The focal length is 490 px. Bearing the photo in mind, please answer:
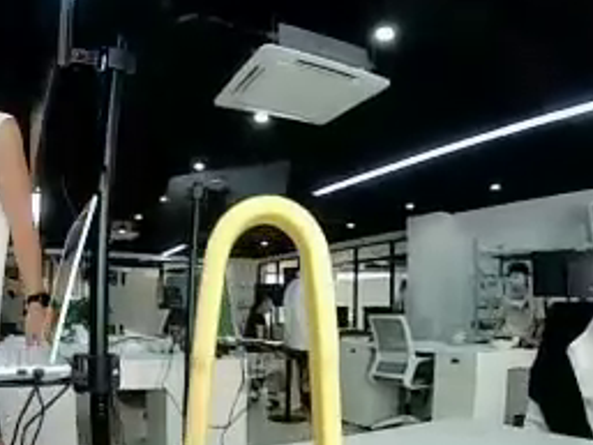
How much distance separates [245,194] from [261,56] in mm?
1332

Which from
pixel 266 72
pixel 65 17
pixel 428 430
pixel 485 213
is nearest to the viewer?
pixel 65 17

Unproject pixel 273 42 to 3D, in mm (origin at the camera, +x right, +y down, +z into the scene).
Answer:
(-123, -1117, 2850)

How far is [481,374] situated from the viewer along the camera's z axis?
294.5cm

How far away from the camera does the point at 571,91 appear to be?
3.51 metres

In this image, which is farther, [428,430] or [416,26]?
[416,26]

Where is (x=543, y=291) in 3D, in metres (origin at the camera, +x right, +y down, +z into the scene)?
(1.912, 0.451, 3.385)

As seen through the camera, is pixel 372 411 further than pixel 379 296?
No

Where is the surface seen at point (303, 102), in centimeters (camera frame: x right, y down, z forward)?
(5.9, -88.6, 350.1)

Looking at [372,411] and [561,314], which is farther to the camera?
[372,411]

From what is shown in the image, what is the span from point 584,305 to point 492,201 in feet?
16.73

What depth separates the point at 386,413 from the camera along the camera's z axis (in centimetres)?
374.5

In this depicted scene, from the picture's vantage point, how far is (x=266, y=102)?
350.5cm

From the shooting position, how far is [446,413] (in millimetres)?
3030

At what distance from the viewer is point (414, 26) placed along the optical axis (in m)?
3.11

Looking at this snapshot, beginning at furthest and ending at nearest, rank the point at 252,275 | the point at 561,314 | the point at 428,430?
1. the point at 252,275
2. the point at 561,314
3. the point at 428,430

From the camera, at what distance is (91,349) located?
74.0 cm

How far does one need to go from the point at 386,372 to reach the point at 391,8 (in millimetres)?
2682

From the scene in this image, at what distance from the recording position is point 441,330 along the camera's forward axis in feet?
18.36

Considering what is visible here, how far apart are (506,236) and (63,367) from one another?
5.56 m

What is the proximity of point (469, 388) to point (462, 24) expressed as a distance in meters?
2.45

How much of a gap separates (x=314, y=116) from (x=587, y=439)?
326.4 centimetres

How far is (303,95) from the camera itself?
11.069ft
